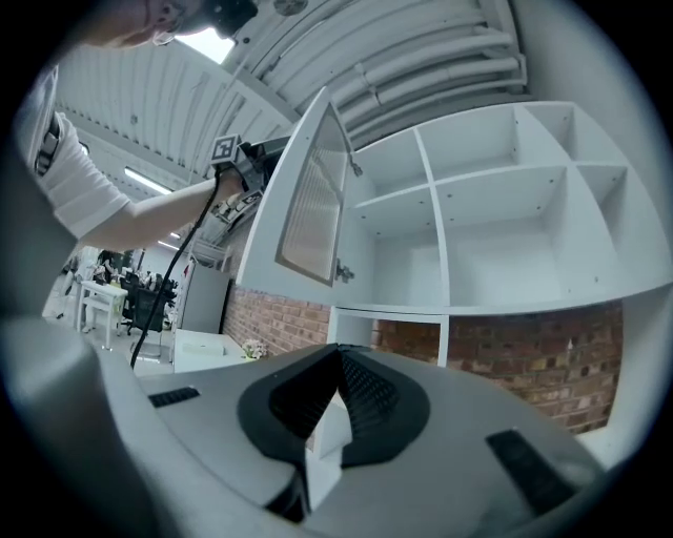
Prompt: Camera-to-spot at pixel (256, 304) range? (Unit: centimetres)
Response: 137 cm

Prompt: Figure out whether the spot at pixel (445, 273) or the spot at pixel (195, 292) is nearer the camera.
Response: the spot at pixel (445, 273)

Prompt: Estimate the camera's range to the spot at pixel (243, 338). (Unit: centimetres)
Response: 138 cm

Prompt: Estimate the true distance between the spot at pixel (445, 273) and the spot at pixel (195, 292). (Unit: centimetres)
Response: 252 cm

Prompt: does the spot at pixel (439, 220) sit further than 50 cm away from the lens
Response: no

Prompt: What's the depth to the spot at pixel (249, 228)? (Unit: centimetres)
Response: 221 cm

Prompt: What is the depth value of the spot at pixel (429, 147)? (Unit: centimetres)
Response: 50 cm

